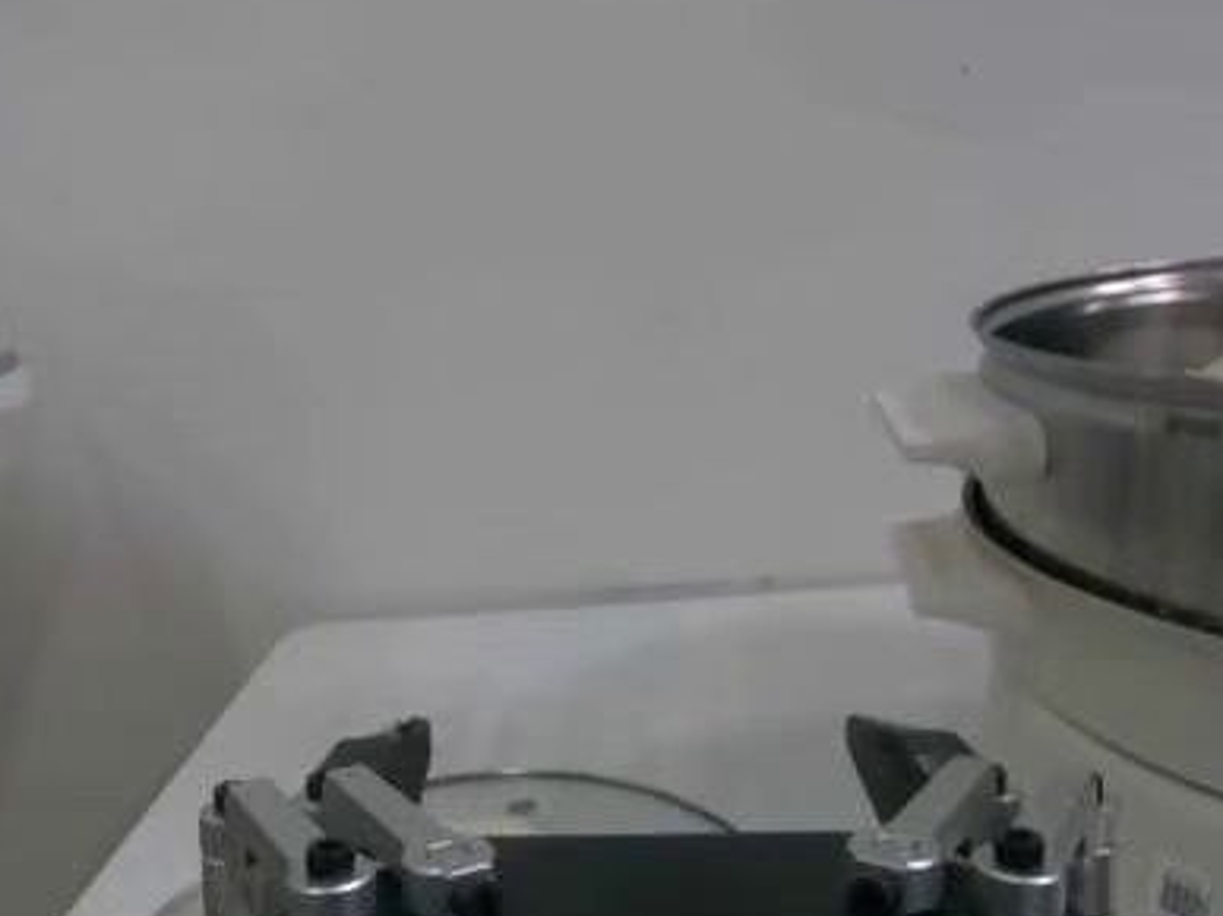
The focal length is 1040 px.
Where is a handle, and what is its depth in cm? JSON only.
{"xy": [962, 427], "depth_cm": 34.9}
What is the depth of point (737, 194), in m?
0.642
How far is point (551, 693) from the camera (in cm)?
60.4
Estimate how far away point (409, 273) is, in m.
0.673
